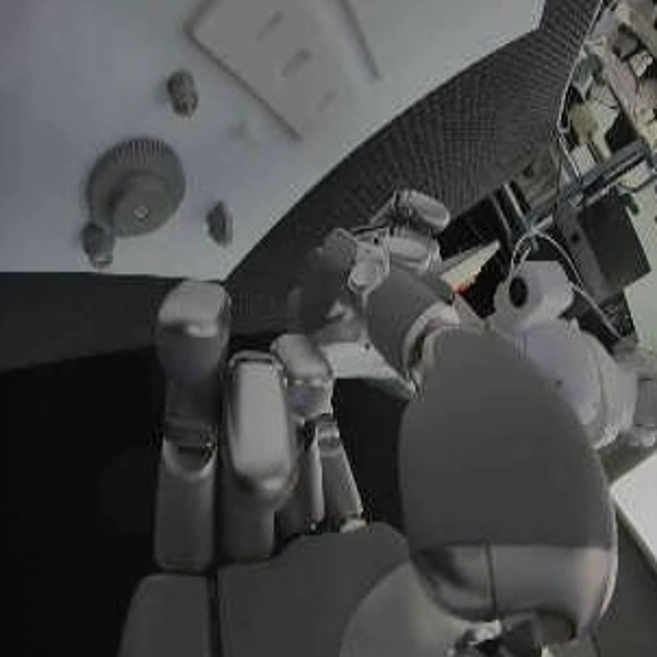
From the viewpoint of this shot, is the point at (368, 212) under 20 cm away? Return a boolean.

false

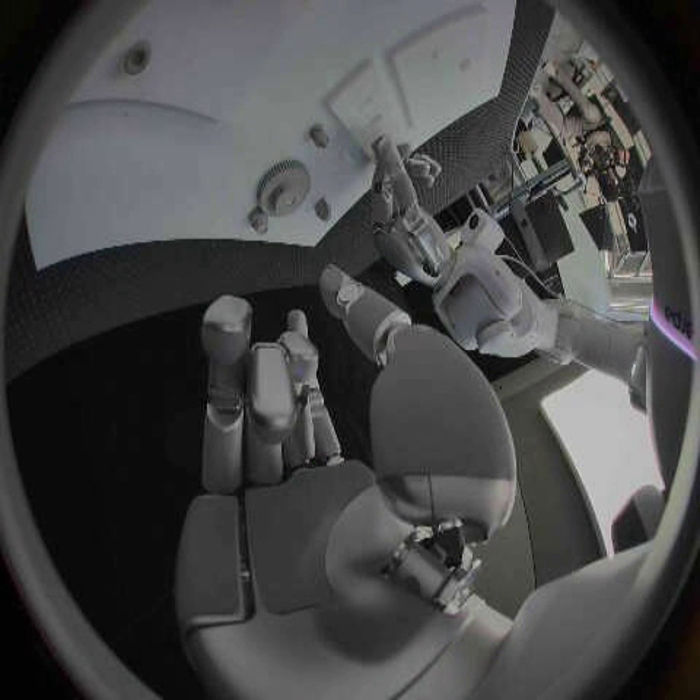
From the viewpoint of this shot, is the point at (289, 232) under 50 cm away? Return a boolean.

true

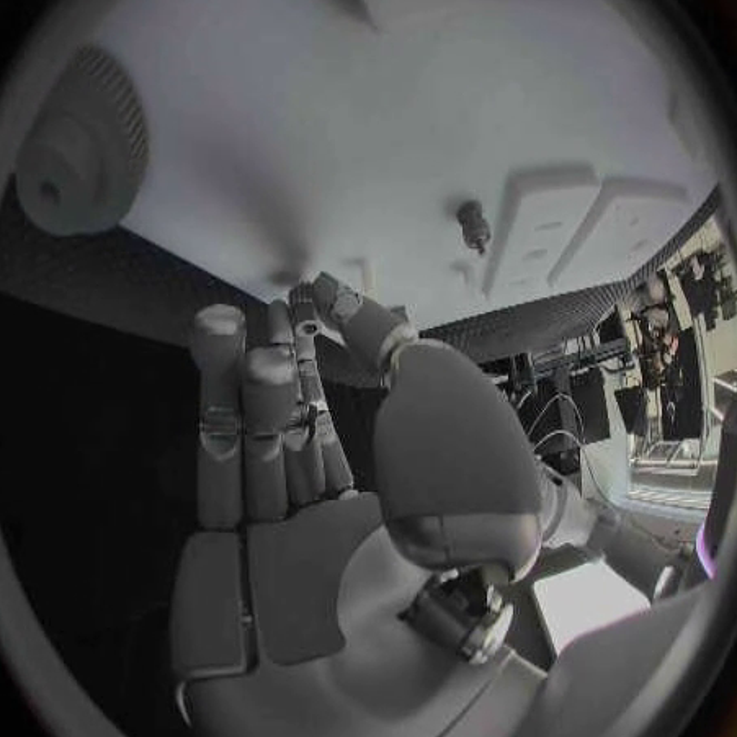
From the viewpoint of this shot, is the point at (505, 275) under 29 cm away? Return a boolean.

true

